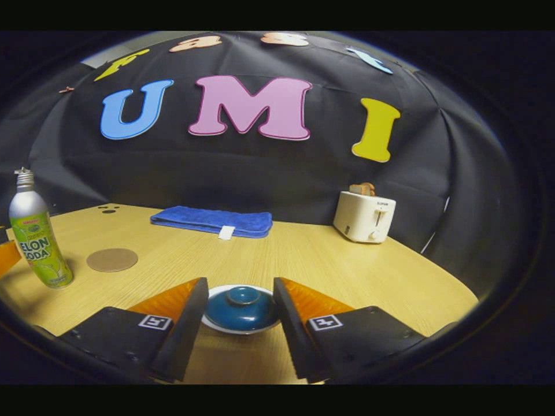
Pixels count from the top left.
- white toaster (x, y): (x=363, y=216)
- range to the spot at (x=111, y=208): 41.4 cm.
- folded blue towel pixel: (x=212, y=222)
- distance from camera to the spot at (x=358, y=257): 37.2 cm.
